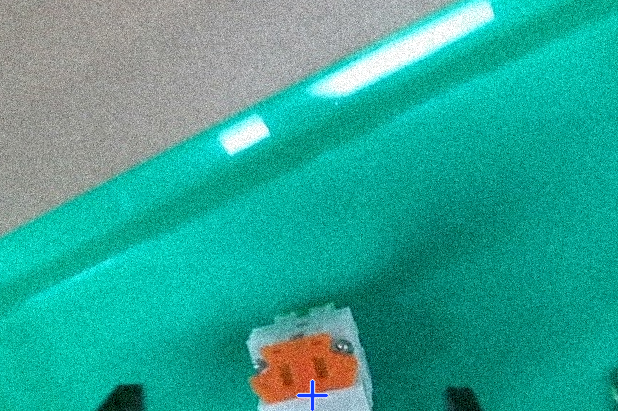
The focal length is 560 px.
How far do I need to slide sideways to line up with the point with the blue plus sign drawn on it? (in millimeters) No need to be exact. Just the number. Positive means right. +4
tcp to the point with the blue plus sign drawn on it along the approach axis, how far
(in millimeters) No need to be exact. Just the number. 20
